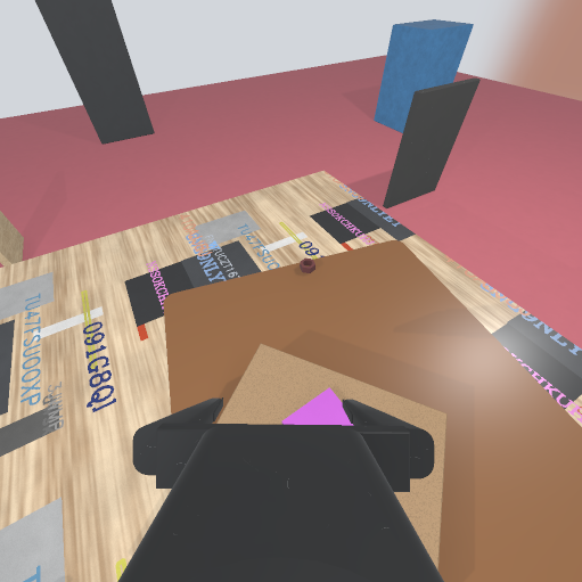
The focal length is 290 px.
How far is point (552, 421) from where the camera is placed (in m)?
0.274

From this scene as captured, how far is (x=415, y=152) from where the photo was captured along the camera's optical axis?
1625 mm

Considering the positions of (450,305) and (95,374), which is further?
(450,305)

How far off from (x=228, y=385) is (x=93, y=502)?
13.7 centimetres

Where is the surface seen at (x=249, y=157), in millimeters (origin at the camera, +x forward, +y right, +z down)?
(2336, -345, -1088)

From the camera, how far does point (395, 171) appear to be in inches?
65.68

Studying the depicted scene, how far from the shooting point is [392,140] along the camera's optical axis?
2.549 metres

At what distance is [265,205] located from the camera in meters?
0.513

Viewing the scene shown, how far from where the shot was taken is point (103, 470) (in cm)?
24.0

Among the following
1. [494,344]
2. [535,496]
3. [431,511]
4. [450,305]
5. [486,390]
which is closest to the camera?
[431,511]

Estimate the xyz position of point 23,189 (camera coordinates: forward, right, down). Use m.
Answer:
(2.003, -1.946, -0.735)

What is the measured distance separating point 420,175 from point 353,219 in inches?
62.60

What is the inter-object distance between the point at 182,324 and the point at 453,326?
12.59 inches

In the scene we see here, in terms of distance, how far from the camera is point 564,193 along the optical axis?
1969mm

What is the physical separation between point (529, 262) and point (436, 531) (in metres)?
1.765

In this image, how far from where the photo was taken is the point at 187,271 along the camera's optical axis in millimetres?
401

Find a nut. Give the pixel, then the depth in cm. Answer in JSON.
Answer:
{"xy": [308, 262], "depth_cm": 40.5}
